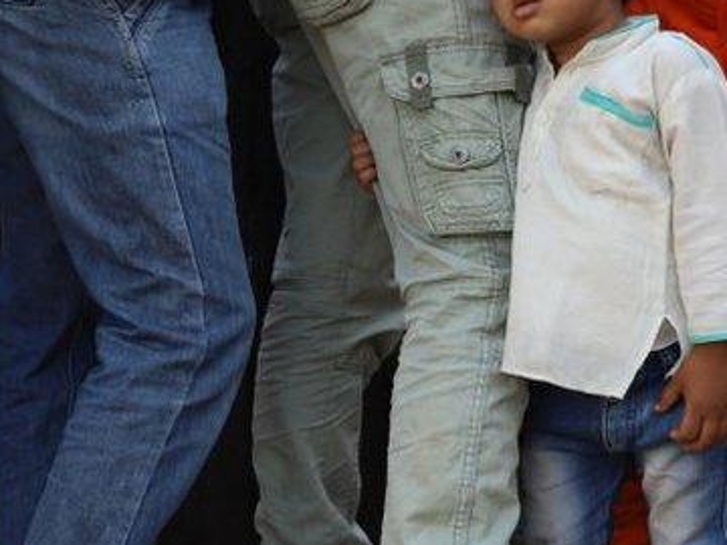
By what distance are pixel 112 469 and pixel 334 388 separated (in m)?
0.51

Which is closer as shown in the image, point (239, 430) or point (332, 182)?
point (332, 182)

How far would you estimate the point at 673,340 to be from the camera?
2.56 metres

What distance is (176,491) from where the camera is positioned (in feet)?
8.60

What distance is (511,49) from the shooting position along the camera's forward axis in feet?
8.48

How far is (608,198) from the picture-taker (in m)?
2.52

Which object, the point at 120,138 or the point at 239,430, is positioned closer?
the point at 120,138

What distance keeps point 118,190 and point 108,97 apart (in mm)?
116

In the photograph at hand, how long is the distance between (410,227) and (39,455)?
2.49ft

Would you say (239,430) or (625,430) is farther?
(239,430)

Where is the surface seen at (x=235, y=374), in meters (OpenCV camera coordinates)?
(-0.16, 0.13, 2.66)

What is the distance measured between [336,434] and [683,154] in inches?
29.8

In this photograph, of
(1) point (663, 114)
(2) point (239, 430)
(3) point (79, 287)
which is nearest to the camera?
(1) point (663, 114)

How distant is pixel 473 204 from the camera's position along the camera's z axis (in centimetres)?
253

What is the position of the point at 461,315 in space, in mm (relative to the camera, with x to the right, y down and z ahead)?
(121, 54, 2536)

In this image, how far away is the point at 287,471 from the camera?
118 inches

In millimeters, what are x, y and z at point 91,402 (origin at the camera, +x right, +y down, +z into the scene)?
(-341, 164, 2613)

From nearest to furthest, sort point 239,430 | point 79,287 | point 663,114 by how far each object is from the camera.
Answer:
point 663,114
point 79,287
point 239,430

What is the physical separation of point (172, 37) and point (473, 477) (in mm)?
679

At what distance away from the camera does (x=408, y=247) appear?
8.52 ft

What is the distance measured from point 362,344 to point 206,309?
17.7 inches

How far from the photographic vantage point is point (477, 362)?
2514 mm

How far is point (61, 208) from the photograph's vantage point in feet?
8.70
